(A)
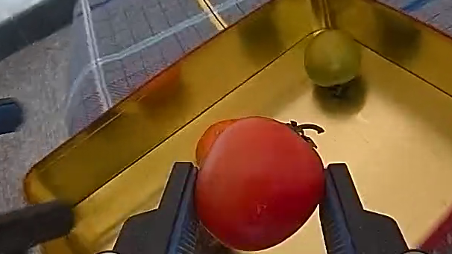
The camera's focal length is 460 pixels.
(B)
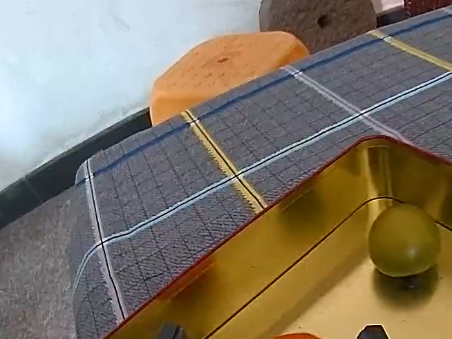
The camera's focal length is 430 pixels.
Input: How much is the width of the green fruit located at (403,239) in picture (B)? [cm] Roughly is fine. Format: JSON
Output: {"result_cm": 4}
